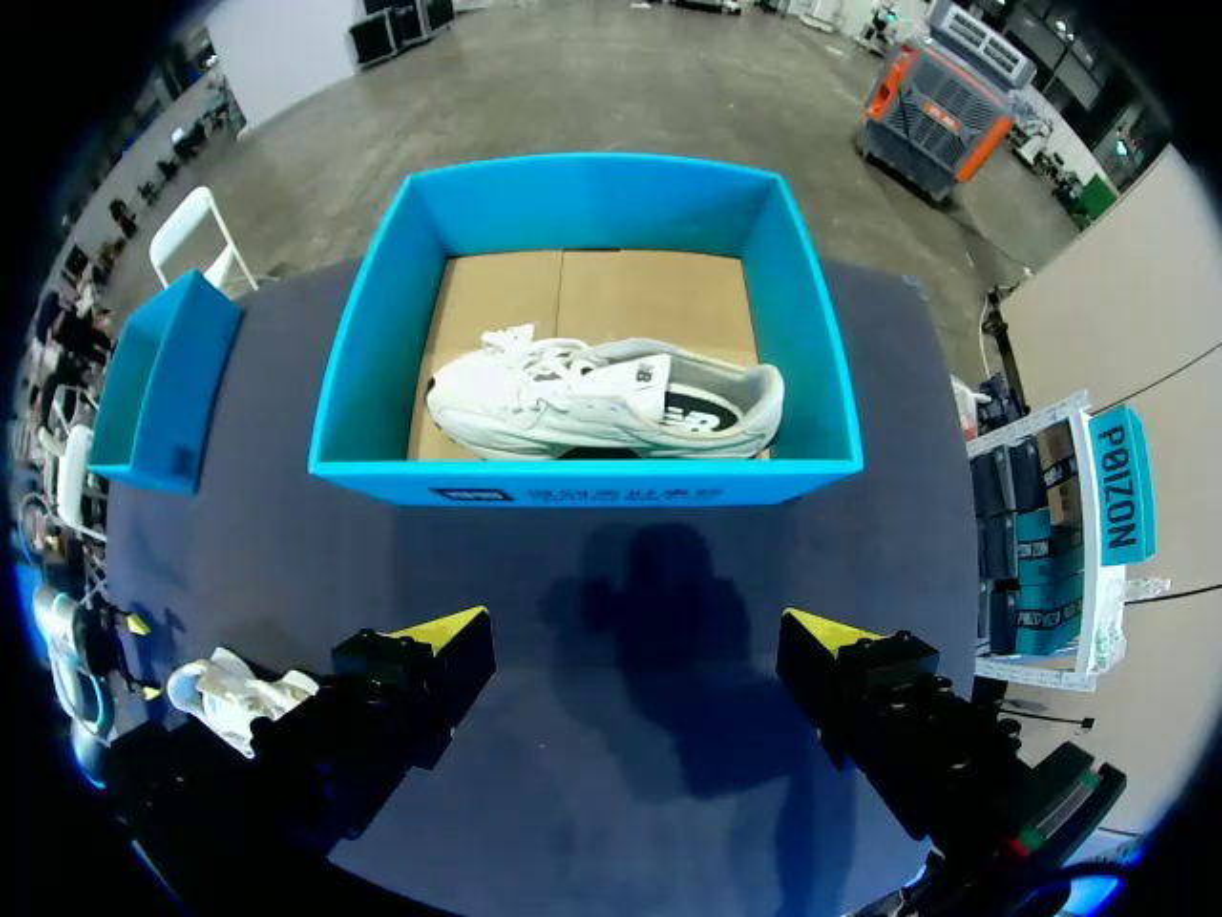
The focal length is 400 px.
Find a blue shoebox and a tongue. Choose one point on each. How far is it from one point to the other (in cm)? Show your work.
Blue shoebox: pixel (566, 201), depth ≈ 33.5 cm
Tongue: pixel (638, 381), depth ≈ 26.5 cm
Gap across the image ≈ 22.2 cm
Depth gap = 33.5 - 26.5 = 7.0 cm
Total distance = √(gap across the image² + depth gap²) = √(22.2² + 7.0²) = 23.3 cm
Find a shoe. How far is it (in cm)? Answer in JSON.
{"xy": [520, 400], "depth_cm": 28.0}
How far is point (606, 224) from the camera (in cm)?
37.2
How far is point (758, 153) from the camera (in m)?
1.620
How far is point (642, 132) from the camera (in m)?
1.584
